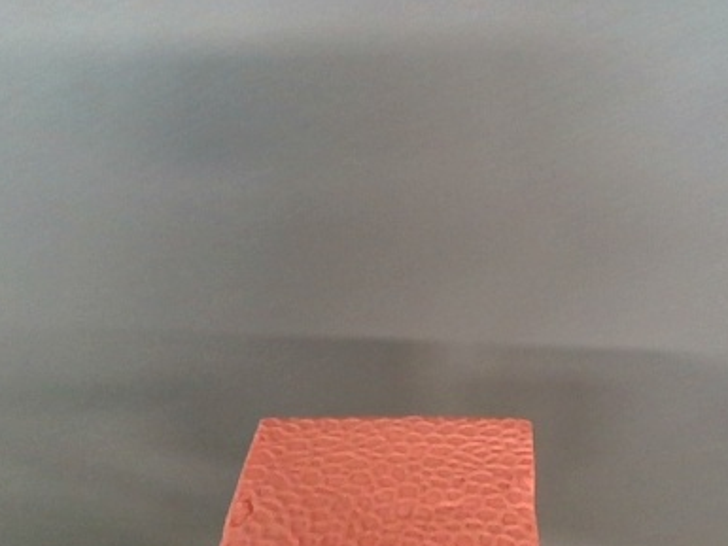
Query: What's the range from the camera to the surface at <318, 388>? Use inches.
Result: Close to 9.5 inches.
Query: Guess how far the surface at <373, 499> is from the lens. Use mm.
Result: Somewhere near 134 millimetres.
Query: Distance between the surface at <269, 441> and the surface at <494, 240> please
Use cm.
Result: Approximately 9.5 centimetres.
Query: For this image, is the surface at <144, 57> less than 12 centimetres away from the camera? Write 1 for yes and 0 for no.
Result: 0
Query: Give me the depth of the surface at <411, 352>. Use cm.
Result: The depth is 23.0 centimetres.
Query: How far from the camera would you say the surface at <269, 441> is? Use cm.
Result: The surface at <269, 441> sits about 15.3 centimetres away.
